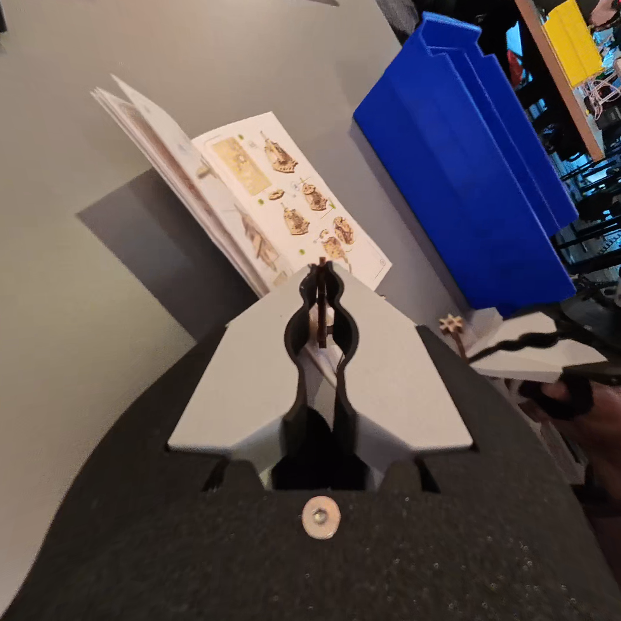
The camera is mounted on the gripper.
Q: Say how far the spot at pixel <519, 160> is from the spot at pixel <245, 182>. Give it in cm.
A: 40.0 cm
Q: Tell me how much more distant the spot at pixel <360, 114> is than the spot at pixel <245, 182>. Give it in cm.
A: 10.3 cm
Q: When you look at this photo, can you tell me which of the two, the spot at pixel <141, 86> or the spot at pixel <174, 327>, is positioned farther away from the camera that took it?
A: The spot at pixel <141, 86>
